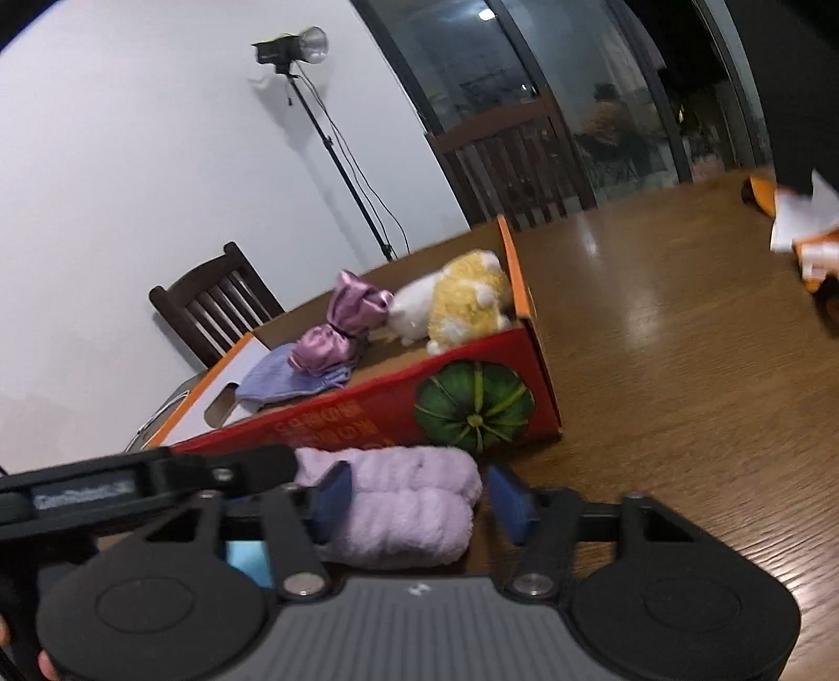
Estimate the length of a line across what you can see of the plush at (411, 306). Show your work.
Physical size: about 6.2 cm
Edges: (403, 344), (417, 279)
Apparent size = sqrt((417 - 403)^2 + (344 - 279)^2) = 66 px
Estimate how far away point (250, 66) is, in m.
1.32
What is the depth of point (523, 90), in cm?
142.5
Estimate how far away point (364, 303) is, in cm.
33.9
